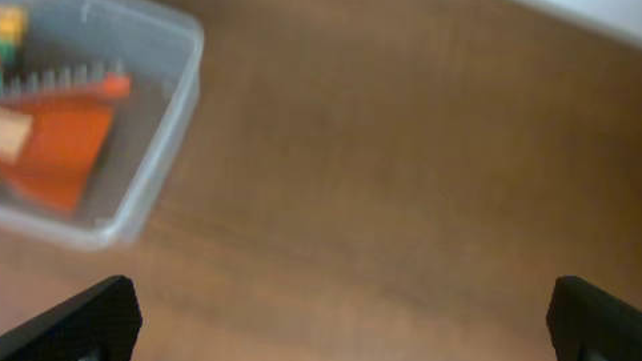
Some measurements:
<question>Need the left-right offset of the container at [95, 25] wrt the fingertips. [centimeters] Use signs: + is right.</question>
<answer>-22.4</answer>
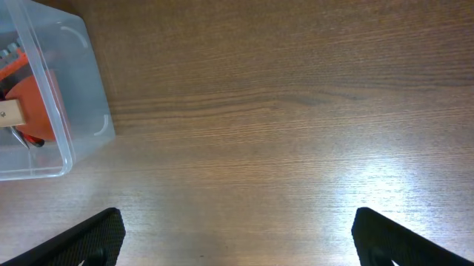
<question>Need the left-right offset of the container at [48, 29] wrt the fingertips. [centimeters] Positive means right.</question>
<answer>-19.2</answer>
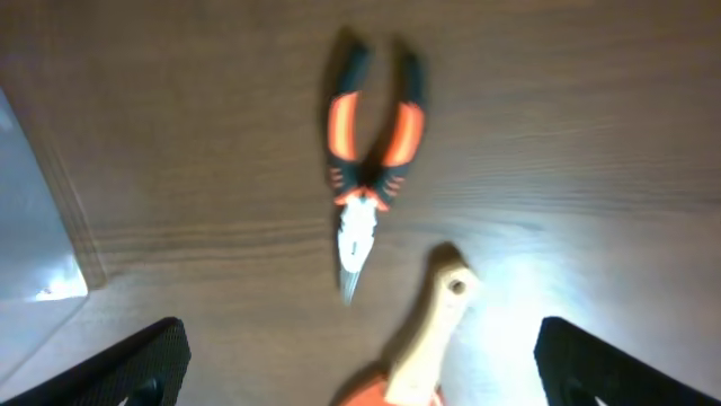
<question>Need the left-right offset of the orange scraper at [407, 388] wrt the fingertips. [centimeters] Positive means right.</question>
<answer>3.7</answer>
